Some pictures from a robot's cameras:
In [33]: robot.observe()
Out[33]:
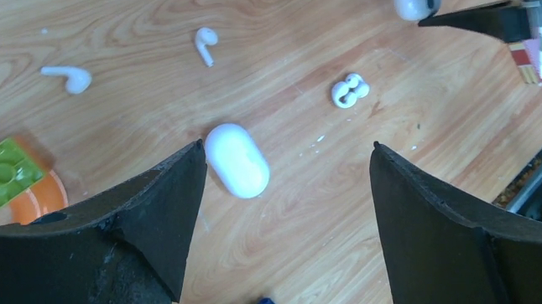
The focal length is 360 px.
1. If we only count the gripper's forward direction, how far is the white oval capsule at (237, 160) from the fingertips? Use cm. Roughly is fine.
7
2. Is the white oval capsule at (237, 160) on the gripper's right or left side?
left
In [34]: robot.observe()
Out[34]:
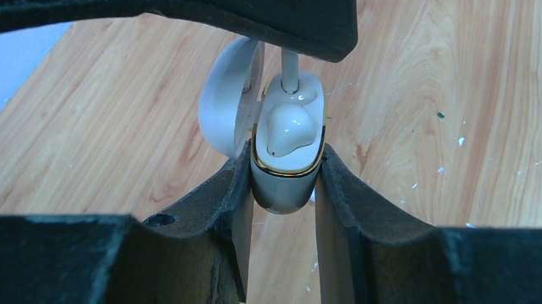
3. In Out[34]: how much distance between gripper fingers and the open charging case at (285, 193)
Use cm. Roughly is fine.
4
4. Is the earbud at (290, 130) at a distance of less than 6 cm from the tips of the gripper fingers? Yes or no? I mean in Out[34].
Yes
